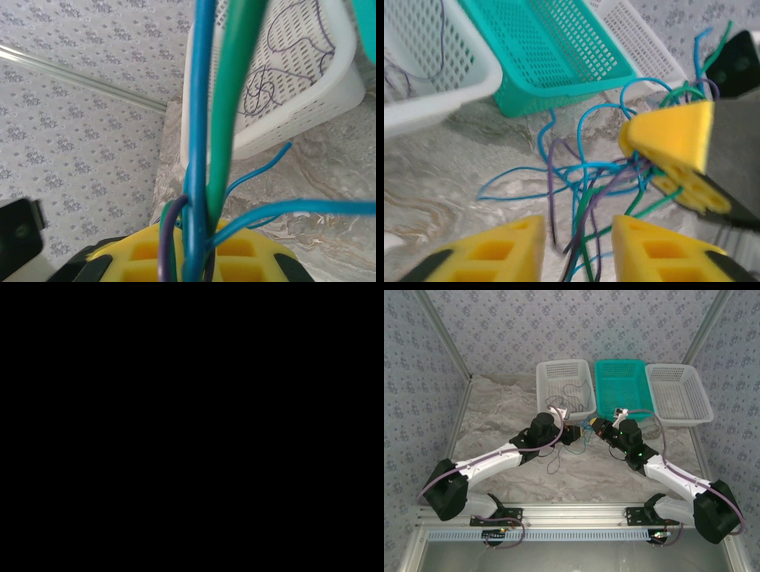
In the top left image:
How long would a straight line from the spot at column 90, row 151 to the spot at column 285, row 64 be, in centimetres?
62.8 centimetres.
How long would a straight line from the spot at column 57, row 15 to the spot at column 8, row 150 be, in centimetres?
39.1 centimetres.
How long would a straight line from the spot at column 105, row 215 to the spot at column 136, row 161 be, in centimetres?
20.2 centimetres.
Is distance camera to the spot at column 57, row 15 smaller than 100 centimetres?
Yep.
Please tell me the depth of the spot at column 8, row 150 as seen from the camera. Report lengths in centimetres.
63.6 centimetres.
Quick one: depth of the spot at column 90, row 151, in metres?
0.741 metres.
